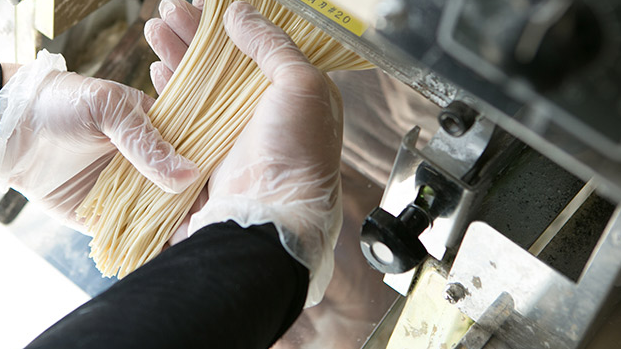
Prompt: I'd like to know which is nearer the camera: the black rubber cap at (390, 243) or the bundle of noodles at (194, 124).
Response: the black rubber cap

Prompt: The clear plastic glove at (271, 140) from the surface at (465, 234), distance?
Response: ~14.4 cm

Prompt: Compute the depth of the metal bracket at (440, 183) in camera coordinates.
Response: ~66.1 cm

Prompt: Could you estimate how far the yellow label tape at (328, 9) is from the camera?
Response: ~70.5 cm

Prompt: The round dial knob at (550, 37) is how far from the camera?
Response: ~49.3 cm

